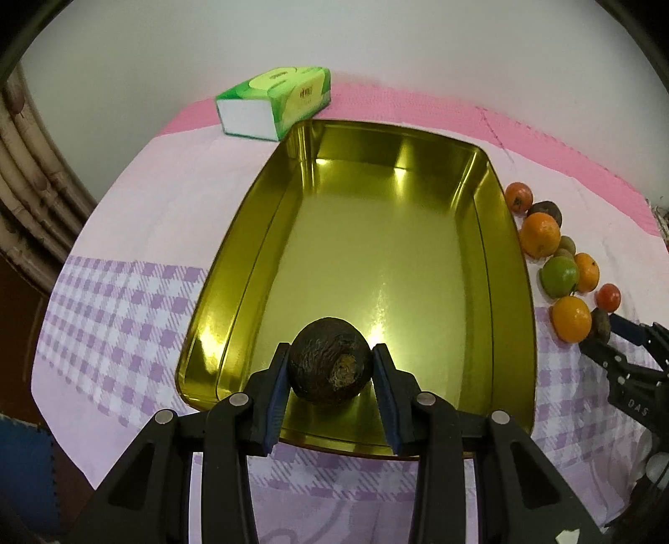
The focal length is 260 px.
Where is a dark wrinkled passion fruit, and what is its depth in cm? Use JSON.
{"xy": [330, 361], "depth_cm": 10.1}
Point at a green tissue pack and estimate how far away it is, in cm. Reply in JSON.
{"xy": [274, 101], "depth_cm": 22.0}
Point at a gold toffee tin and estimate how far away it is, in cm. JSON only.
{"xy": [512, 268], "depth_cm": 14.0}
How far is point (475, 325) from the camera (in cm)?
15.9
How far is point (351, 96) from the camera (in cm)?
33.3
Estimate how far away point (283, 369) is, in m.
0.100
